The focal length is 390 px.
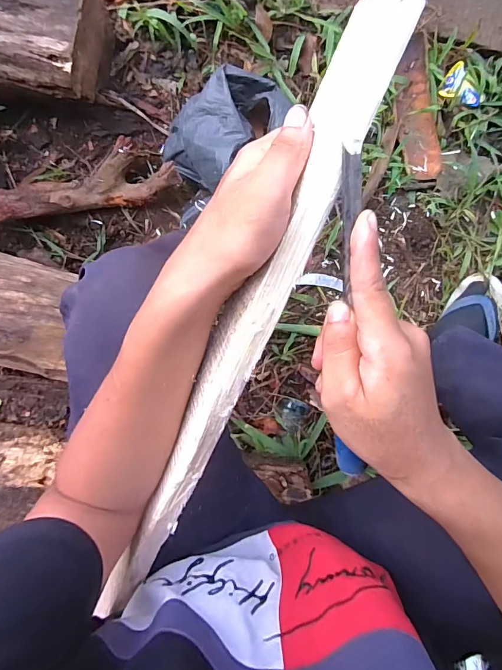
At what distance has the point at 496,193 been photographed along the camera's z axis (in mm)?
766

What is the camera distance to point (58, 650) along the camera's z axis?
233 millimetres

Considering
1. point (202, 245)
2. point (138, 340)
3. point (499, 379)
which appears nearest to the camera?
point (202, 245)

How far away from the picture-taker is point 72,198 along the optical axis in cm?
72.7

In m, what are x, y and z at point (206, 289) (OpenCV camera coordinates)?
(-0.025, -0.028, 0.221)

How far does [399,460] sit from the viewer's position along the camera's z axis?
23.1 cm

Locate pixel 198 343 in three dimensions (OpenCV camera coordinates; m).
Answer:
(-0.035, 0.003, 0.269)

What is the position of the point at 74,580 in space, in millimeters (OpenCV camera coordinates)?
(-105, 143, 258)

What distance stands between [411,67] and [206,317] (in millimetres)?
821

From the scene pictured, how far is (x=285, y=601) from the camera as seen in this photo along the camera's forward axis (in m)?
0.348

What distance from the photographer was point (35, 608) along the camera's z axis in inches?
9.30

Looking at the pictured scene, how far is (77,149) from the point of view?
760 millimetres

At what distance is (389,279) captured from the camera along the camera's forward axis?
2.525 ft

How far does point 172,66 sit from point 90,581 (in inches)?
34.50

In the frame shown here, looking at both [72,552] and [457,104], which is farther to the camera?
[457,104]

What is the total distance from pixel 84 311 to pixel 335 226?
514 millimetres

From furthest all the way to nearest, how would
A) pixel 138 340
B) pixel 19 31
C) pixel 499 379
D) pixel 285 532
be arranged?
pixel 19 31, pixel 499 379, pixel 285 532, pixel 138 340

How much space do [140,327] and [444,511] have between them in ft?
0.698

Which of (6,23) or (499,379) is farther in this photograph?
(6,23)

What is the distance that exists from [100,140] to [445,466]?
82.0cm

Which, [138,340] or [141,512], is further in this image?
[141,512]

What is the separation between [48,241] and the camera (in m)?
0.813

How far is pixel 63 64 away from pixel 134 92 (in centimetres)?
18.7
